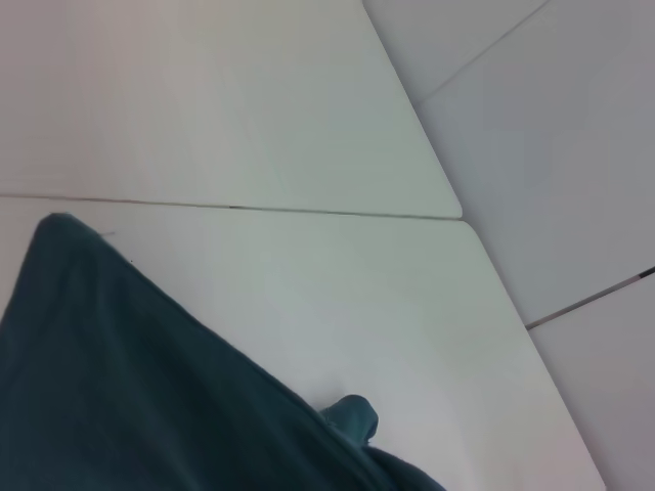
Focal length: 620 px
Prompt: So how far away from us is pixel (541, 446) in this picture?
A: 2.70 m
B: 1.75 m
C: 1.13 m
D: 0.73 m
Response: D

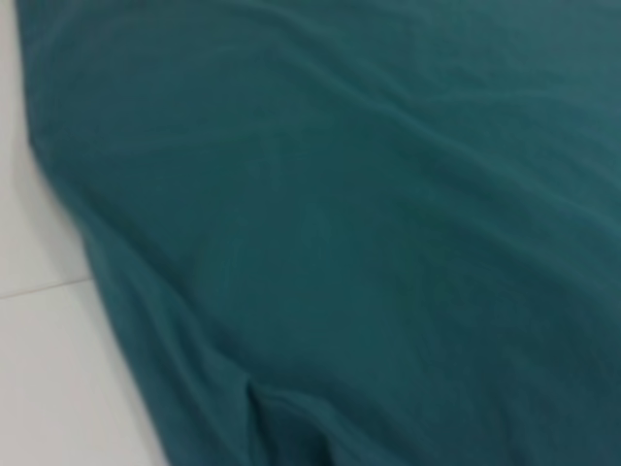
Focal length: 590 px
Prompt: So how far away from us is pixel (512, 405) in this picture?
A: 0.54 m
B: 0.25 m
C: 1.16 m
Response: B

